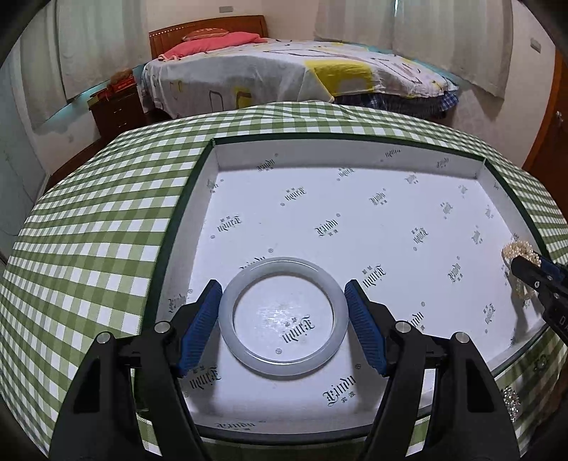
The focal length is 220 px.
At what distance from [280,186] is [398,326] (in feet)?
0.476

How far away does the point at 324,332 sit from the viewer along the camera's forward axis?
4.31 inches

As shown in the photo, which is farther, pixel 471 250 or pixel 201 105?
pixel 201 105

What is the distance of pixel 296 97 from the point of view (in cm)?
38.7

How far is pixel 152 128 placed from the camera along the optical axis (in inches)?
14.38

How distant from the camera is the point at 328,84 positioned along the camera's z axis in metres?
0.378

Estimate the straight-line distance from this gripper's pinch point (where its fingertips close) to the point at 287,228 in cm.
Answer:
4.4

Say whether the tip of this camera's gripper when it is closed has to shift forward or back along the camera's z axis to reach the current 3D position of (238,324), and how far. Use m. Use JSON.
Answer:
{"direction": "back", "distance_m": 0.018}

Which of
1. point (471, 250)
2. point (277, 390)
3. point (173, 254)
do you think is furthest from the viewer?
point (471, 250)

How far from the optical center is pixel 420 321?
108 mm

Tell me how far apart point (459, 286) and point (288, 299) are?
5.06 inches

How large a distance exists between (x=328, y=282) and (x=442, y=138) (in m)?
0.414

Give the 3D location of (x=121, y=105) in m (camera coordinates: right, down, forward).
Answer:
(-1.356, -1.029, 1.215)

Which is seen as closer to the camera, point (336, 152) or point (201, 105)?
point (336, 152)

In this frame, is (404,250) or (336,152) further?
(336,152)

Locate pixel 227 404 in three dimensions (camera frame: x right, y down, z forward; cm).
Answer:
(-3.0, 9.1, 8.3)

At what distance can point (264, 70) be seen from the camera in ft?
1.339

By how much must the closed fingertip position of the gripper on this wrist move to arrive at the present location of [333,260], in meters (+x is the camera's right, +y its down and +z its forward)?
(0.033, -0.014, 0.009)

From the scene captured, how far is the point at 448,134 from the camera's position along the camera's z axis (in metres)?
0.345

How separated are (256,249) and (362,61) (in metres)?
0.579

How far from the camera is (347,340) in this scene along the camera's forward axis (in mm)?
106

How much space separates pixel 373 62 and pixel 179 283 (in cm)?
89.4

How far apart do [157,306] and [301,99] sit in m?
0.430

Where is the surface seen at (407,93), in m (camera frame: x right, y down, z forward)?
(0.438, -0.485, 0.579)

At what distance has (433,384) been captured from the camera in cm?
8.0

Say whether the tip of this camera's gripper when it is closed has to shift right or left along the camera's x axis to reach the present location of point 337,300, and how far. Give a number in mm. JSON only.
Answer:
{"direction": "right", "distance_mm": 30}

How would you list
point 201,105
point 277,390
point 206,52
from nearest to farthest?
1. point 277,390
2. point 201,105
3. point 206,52
